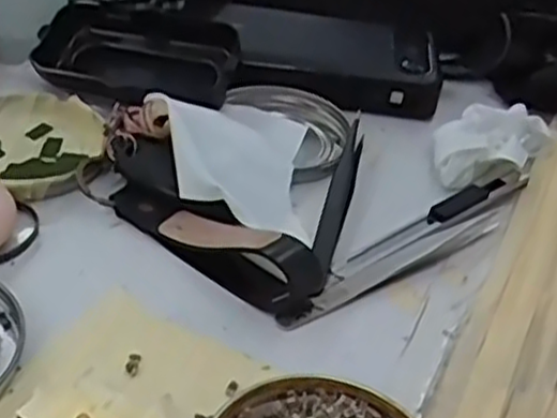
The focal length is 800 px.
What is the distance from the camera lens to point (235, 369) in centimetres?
29.7

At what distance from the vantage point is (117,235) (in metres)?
0.349

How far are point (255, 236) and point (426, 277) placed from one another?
0.078 m

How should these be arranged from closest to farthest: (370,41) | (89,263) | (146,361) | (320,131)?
(146,361) < (89,263) < (320,131) < (370,41)

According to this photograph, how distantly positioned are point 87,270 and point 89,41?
16.7 centimetres

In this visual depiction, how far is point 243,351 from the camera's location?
0.306 m

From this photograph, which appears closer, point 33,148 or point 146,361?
point 146,361

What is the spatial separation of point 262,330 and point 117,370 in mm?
59

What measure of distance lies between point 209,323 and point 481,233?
0.137 m

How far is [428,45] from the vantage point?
1.574 ft

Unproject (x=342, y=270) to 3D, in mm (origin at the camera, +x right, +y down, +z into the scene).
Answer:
(27, 26, 343)

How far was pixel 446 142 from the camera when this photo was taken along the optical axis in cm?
41.4

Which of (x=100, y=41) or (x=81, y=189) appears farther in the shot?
(x=100, y=41)

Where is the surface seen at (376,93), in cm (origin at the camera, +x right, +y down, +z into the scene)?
(5.5, -6.5, 45.1)

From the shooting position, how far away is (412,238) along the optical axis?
0.362 m

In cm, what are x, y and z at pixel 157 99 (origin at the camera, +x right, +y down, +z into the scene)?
(-5.8, -5.2, 38.1)

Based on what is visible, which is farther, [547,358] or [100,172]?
[100,172]

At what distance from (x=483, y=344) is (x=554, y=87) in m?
0.223

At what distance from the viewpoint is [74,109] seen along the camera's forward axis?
1.339 ft

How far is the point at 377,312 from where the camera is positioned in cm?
32.7

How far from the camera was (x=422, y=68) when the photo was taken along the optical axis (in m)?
0.453

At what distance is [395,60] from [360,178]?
0.091 metres

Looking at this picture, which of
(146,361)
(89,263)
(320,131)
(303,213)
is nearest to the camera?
(146,361)
